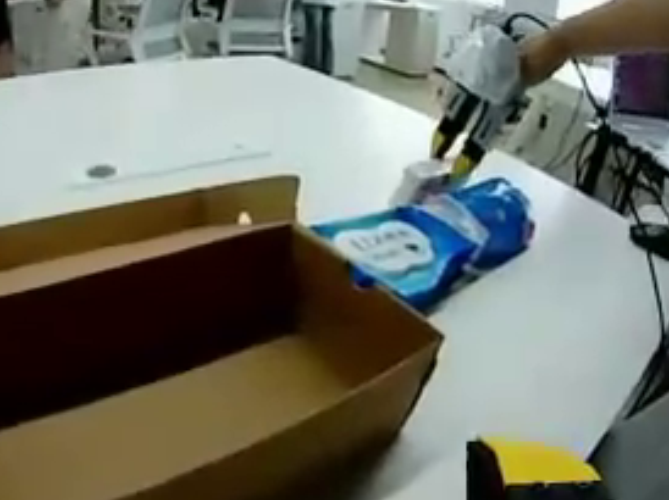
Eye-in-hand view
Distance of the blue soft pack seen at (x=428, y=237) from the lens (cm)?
Around 53.8 centimeters
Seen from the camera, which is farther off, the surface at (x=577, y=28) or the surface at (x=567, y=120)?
The surface at (x=567, y=120)
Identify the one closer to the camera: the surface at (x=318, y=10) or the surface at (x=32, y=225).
The surface at (x=32, y=225)
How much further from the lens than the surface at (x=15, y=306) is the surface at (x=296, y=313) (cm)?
Around 15.3 centimeters
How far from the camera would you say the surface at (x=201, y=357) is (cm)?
Around 37.2 centimeters
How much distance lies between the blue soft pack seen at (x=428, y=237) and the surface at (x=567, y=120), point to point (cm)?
Around 255.5 centimeters
